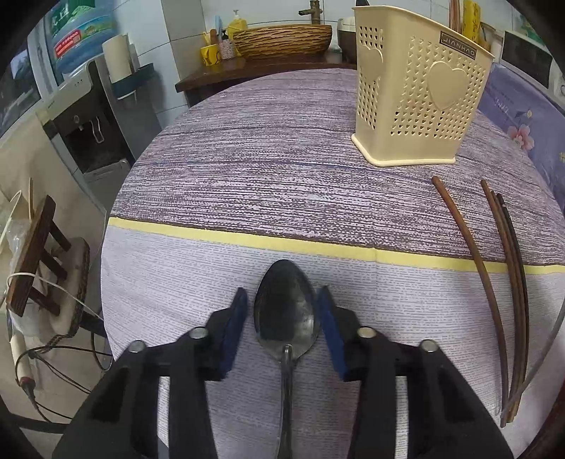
Prompt: In terms of distance from the camera, does the point at column 318, row 98 exceed the point at column 241, row 403? Write 1 for yes and 0 for no.
Response: 1

Prompt: The point at column 225, row 109 vs the point at column 269, row 348: is the first one nearer the camera? Write 1 for yes and 0 for no.
Response: 0

Prompt: Roughly how far is the point at column 255, row 127 from the point at column 268, row 343 in the actual scene?
Response: 9.6 in

